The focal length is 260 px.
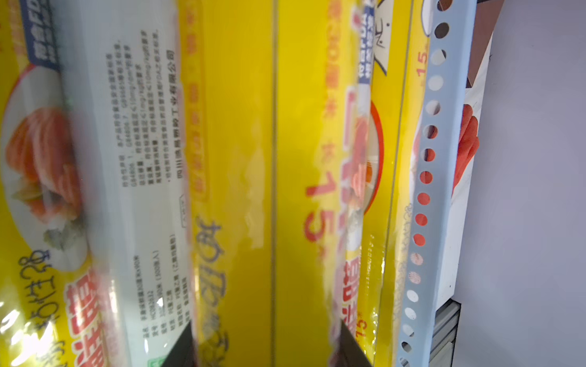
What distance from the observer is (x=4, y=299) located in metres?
0.08

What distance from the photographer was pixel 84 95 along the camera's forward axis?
0.277ft

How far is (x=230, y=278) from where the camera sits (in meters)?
0.07

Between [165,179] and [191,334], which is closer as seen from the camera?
[191,334]

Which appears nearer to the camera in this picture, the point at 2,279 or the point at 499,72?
the point at 2,279

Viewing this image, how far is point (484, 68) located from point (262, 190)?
502mm

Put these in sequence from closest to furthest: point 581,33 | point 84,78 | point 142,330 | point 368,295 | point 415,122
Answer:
1. point 84,78
2. point 142,330
3. point 415,122
4. point 368,295
5. point 581,33

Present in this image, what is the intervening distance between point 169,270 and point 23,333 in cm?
4.9

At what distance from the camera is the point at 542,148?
420 mm

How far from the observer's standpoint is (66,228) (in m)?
0.09

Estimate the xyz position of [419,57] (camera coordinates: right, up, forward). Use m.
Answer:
(0.062, 0.059, 0.138)

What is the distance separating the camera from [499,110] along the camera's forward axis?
44.6cm

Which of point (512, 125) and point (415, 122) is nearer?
point (415, 122)

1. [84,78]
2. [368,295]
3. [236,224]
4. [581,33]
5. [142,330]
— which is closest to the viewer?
[236,224]

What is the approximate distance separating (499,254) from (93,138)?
580mm

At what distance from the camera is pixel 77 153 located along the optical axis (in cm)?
9.1

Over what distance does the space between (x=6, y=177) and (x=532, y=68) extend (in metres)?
0.57

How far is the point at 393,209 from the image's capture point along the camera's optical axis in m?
0.15

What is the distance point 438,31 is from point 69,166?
0.710 ft

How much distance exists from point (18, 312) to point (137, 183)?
0.180 ft

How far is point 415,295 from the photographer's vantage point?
0.22 meters

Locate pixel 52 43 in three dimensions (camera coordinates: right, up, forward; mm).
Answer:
(-81, 44, 82)

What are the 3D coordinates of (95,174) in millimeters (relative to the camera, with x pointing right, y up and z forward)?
(-71, 3, 90)
